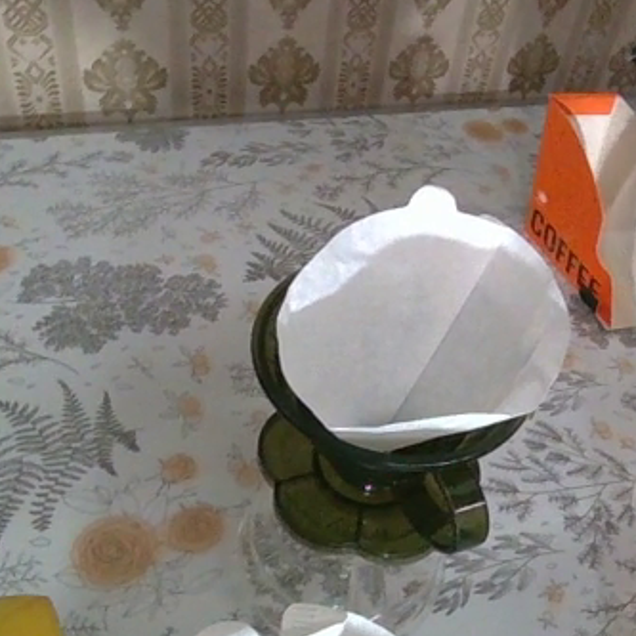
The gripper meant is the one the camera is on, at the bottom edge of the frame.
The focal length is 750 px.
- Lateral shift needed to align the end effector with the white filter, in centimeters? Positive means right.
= -0.1
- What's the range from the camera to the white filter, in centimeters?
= 30.3
